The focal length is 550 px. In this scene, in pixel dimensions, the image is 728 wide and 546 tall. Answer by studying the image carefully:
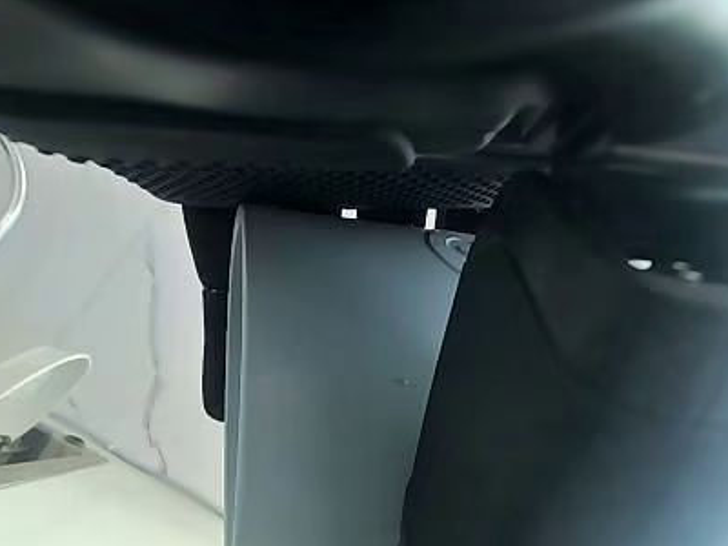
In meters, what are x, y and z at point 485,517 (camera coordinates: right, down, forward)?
(0.016, 0.033, 0.072)

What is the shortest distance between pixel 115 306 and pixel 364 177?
33.54 inches

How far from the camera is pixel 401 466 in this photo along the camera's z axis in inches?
3.80

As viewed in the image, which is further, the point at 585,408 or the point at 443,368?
the point at 443,368

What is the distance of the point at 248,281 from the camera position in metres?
0.096

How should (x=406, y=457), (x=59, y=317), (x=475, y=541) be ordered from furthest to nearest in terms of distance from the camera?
1. (x=59, y=317)
2. (x=406, y=457)
3. (x=475, y=541)

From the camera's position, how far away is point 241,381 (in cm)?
9.5

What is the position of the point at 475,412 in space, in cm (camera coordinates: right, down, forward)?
(1.5, 1.9, 7.4)

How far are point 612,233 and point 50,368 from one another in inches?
20.48

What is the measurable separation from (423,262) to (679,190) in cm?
5.1

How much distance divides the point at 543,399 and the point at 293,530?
0.183 ft

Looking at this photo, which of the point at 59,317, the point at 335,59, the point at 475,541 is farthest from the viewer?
the point at 59,317

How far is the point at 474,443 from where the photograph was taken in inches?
2.93

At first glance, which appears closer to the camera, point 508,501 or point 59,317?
point 508,501

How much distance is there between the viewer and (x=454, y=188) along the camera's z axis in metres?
0.095

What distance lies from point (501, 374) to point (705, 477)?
0.024m

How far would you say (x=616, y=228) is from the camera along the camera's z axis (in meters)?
0.061

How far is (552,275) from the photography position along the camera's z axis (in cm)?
6.3

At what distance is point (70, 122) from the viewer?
6.3 centimetres

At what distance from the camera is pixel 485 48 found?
0.171ft

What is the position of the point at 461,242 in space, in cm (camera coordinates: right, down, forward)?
(1.9, -0.6, 10.8)

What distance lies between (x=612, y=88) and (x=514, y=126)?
1.0 cm

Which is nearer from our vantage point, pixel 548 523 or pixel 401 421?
pixel 548 523
